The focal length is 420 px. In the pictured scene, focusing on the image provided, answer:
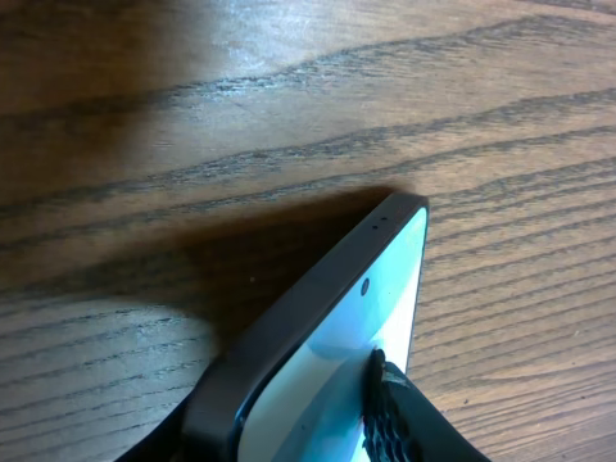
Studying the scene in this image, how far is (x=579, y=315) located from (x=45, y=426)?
180 millimetres

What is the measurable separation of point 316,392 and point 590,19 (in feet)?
0.356

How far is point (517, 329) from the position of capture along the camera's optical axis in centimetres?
15.0

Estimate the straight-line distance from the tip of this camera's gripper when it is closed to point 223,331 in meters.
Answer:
0.026

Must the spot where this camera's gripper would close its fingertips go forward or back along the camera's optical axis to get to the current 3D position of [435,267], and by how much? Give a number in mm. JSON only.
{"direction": "forward", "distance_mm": 26}

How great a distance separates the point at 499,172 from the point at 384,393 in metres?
0.068

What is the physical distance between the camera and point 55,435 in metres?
0.104

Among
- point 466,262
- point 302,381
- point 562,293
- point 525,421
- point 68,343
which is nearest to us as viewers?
point 302,381

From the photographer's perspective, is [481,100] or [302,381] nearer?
[302,381]

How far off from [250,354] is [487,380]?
0.429ft

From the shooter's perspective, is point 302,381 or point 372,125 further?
point 372,125

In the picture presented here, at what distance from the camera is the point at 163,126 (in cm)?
8.0

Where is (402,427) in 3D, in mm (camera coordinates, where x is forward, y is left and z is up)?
(68, -16, -32)

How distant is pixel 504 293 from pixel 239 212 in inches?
3.77

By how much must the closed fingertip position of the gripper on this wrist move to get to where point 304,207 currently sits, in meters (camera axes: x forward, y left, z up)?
(0.002, 0.001, 0.039)

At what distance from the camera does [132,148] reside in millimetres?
79

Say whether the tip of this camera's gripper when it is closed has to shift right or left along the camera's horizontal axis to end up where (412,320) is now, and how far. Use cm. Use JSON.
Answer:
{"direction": "right", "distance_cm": 2.8}

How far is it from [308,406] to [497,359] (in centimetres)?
11.2

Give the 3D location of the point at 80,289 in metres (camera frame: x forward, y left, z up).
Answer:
(0.088, 0.048, -0.012)

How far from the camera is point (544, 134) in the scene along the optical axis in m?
0.112

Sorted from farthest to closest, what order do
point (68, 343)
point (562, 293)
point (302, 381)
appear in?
point (562, 293) → point (68, 343) → point (302, 381)

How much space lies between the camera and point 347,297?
2.88 inches

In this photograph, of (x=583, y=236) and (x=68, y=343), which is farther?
(x=583, y=236)

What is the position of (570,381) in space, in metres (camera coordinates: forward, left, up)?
(0.183, -0.117, -0.067)

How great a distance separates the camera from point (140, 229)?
0.285 ft

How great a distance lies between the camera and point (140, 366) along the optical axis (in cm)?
10.2

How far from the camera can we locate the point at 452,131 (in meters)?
0.102
